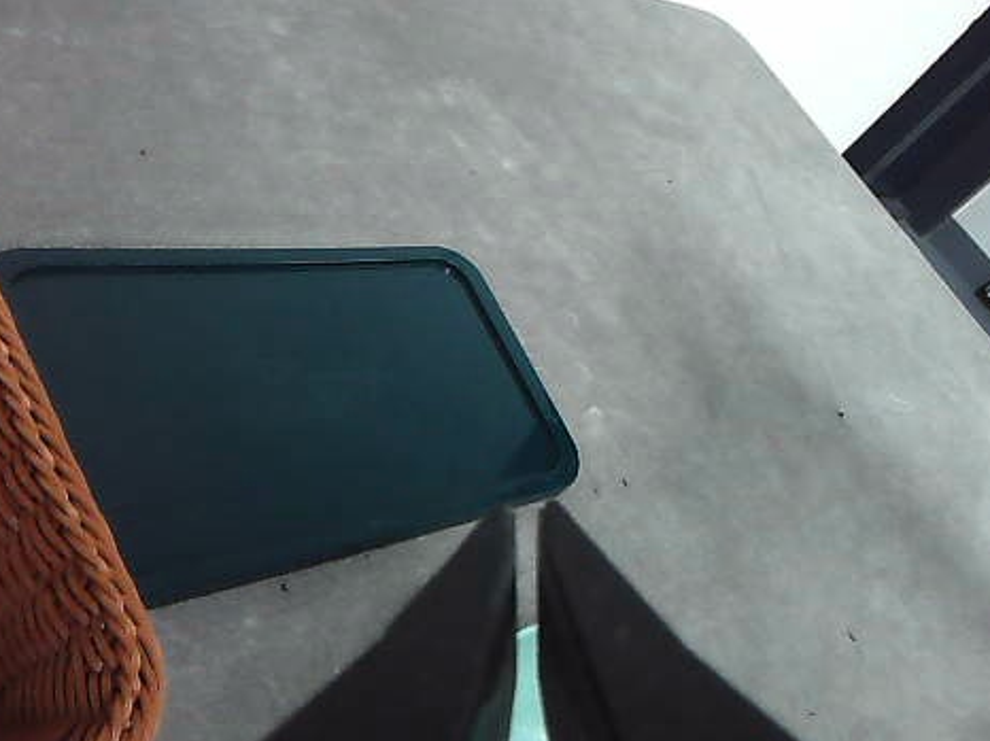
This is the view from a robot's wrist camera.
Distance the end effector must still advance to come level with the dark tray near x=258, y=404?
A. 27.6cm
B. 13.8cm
A. 27.6cm
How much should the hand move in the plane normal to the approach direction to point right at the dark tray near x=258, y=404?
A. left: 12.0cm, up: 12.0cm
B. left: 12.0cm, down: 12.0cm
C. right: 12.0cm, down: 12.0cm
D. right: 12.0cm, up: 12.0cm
B. left: 12.0cm, down: 12.0cm
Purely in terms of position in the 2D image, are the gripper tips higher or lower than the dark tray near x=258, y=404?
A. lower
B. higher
A. lower
